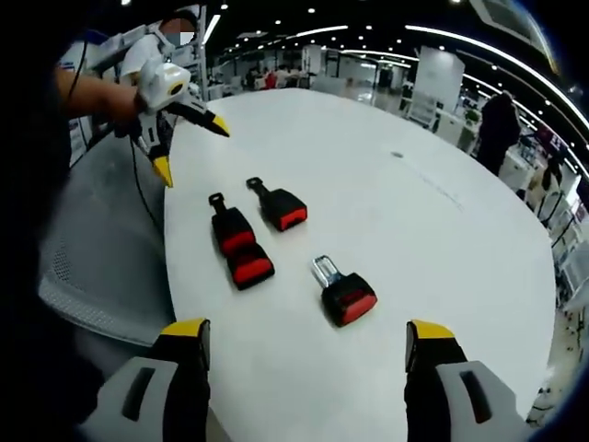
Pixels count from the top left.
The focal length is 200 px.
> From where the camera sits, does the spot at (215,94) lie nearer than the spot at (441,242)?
no
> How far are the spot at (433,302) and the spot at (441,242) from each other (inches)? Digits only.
5.1
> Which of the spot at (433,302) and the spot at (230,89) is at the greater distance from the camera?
spot at (230,89)
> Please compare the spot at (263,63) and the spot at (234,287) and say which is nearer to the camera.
spot at (234,287)
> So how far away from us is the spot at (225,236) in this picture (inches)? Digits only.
9.8
